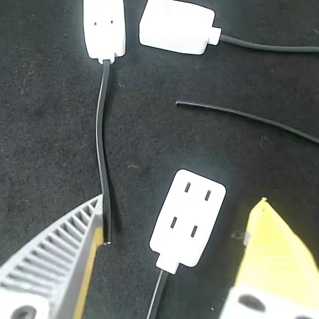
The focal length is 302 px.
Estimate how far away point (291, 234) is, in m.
0.105
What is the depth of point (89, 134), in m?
0.205
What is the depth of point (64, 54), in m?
0.226
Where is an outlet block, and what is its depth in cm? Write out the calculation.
Position in the image: (189, 220)
Edge pixels: (165, 271), (203, 177)
Size in pixels = sqrt((203 - 165)**2 + (271 - 177)**2) = 101 px
Actual size ~ 5.5 cm
Distance from the camera = focal length * actual size / size in pixels = 302 * 5.5 / 101 = 16.4 cm
